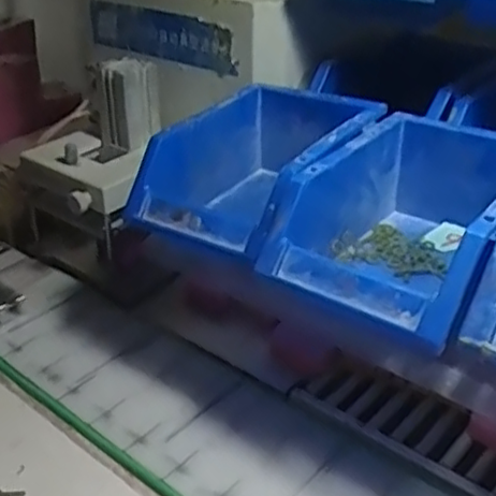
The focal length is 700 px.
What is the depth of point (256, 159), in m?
0.496
